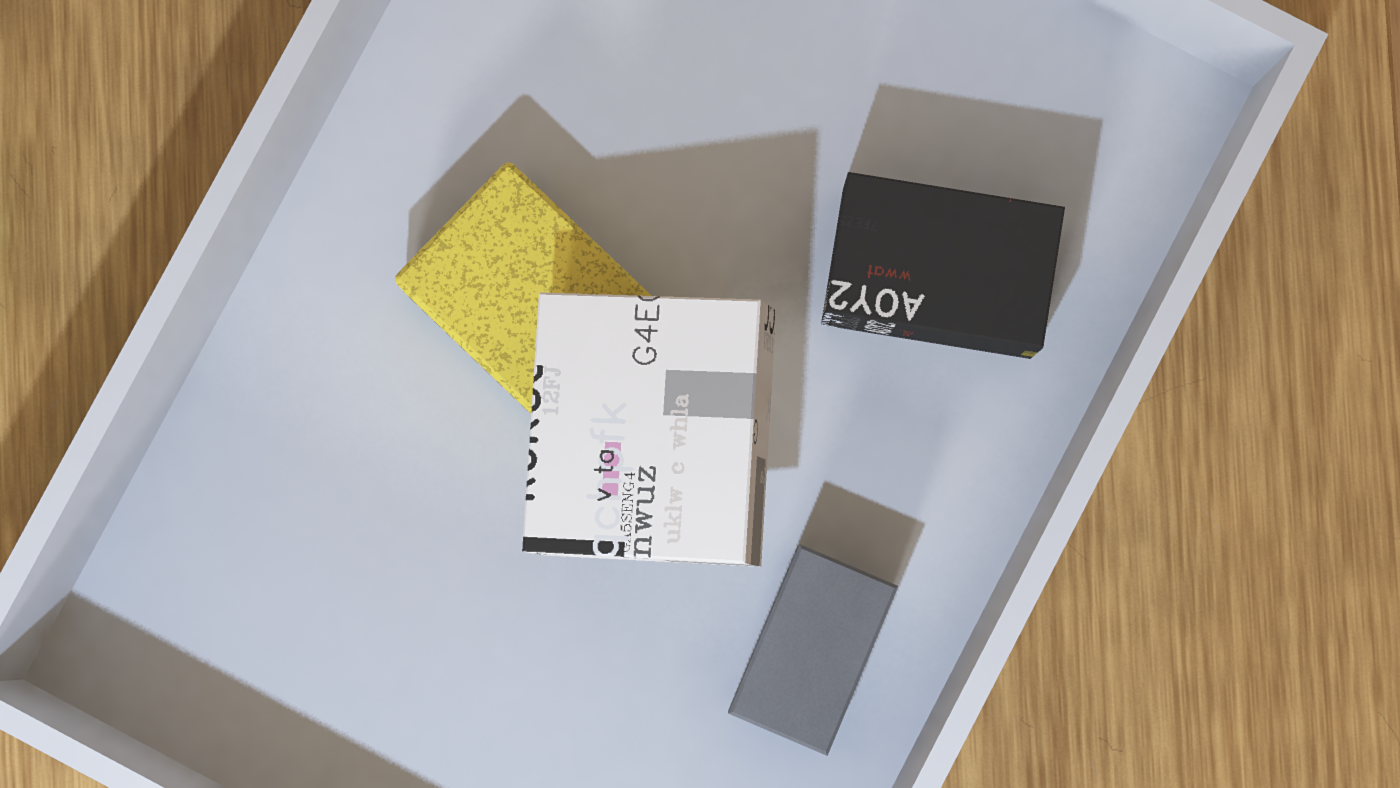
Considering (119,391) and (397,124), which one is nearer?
(119,391)

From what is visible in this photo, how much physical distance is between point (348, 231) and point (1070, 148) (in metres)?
0.255

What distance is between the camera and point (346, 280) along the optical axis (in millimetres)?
996

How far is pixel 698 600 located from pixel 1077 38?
0.239 m

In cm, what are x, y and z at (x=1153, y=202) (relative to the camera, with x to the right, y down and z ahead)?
(15.9, -6.7, 99.6)

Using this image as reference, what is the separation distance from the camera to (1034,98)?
1000 mm

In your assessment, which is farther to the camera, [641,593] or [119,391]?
[641,593]

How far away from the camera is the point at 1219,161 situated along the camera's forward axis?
3.211ft

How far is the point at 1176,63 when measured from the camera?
3.282ft

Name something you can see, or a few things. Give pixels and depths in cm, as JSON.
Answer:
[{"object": "box", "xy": [650, 428], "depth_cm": 92.1}]

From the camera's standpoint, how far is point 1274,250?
3.273 feet

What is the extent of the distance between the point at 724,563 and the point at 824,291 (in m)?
0.120

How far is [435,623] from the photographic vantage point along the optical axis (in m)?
0.986

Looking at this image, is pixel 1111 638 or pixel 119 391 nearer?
pixel 119 391

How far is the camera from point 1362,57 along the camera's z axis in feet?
3.291

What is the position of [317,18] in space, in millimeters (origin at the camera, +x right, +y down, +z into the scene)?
(-125, -123, 930)

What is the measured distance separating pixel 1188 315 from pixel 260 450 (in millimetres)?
328

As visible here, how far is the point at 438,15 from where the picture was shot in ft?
3.291
